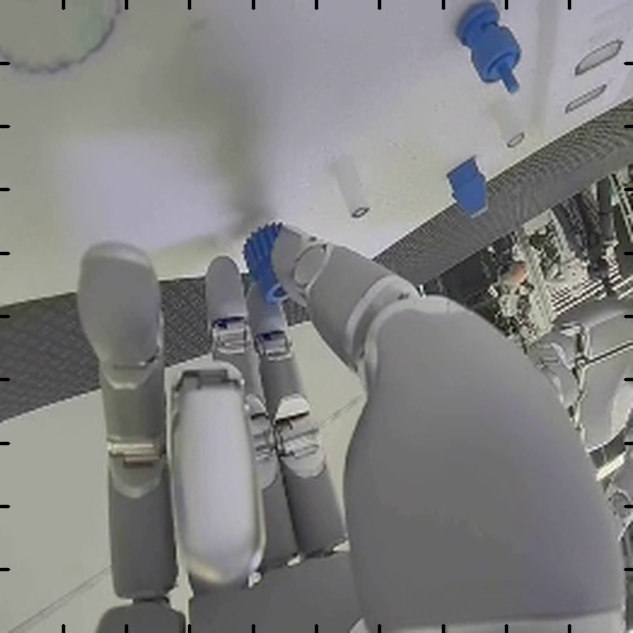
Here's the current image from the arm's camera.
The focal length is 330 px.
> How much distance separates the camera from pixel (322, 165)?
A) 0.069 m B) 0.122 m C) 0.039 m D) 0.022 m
B) 0.122 m
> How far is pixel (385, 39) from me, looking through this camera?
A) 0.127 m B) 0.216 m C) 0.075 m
C) 0.075 m
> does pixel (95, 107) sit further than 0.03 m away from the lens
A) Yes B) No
A) Yes
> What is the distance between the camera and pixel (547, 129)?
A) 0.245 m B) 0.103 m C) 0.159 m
C) 0.159 m
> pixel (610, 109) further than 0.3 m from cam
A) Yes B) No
B) No
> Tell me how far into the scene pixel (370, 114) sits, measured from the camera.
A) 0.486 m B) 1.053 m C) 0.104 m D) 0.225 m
C) 0.104 m
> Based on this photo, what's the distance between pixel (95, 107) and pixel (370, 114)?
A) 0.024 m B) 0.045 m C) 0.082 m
C) 0.082 m
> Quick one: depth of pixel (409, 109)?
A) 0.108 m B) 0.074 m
A) 0.108 m
